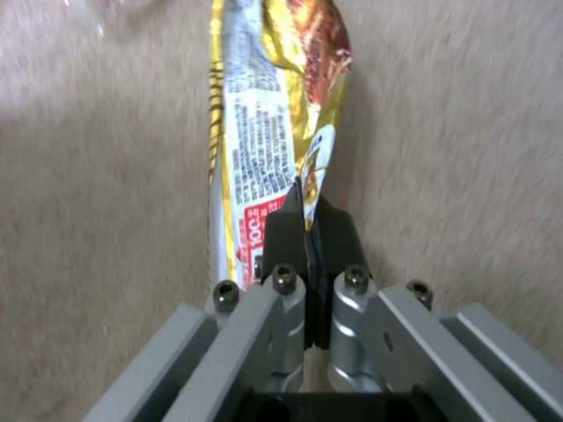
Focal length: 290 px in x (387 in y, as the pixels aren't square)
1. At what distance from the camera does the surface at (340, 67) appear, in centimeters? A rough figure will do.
It's 14 centimeters away.
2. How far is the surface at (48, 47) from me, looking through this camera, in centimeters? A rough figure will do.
25 centimeters, roughly.
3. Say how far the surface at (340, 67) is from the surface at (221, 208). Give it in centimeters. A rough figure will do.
It's about 8 centimeters.
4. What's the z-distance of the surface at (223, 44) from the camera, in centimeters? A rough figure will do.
16 centimeters.
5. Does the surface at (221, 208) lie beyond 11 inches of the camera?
No.
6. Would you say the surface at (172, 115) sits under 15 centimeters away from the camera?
No.
